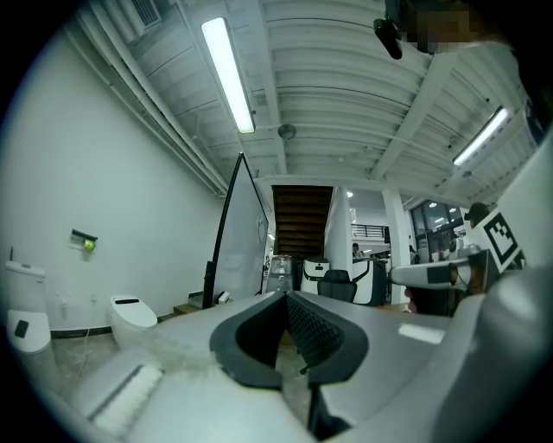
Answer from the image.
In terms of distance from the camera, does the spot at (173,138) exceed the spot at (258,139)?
No.
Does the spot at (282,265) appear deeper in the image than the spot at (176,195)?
Yes.
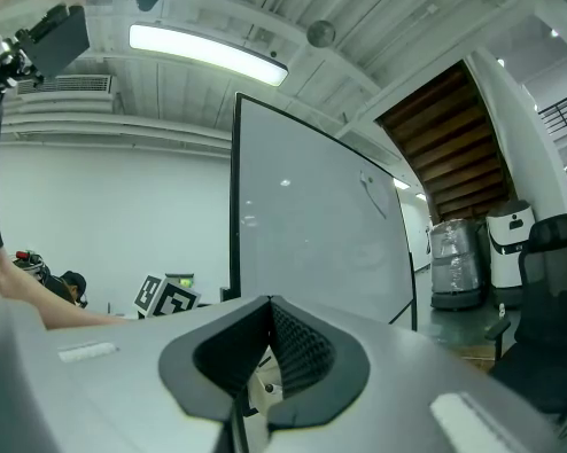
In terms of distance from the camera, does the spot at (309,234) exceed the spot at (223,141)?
No.
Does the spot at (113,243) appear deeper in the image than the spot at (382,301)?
Yes.
